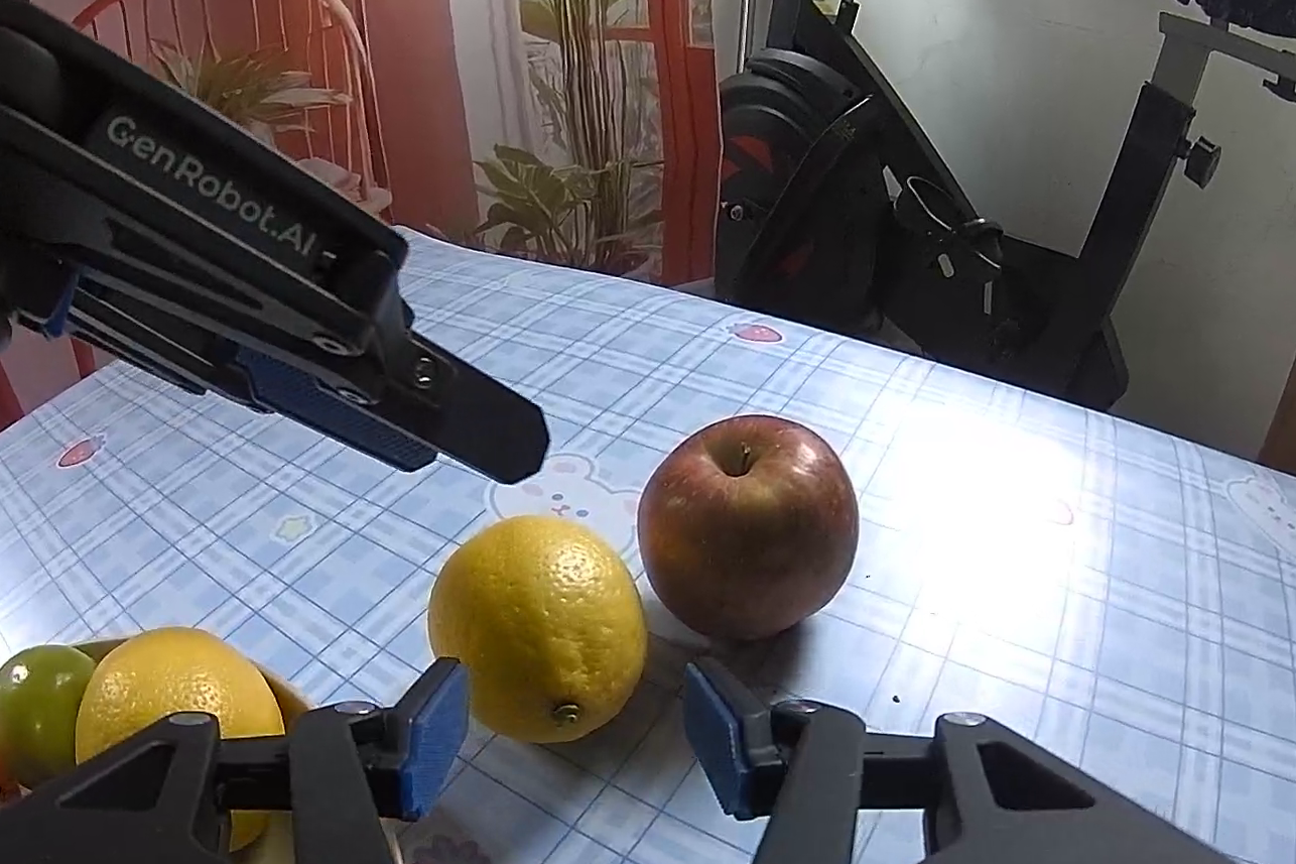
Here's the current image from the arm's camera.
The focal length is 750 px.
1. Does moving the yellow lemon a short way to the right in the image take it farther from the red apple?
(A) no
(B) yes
A
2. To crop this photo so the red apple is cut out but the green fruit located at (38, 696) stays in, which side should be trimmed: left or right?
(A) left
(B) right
B
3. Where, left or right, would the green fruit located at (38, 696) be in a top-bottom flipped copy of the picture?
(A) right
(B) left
B
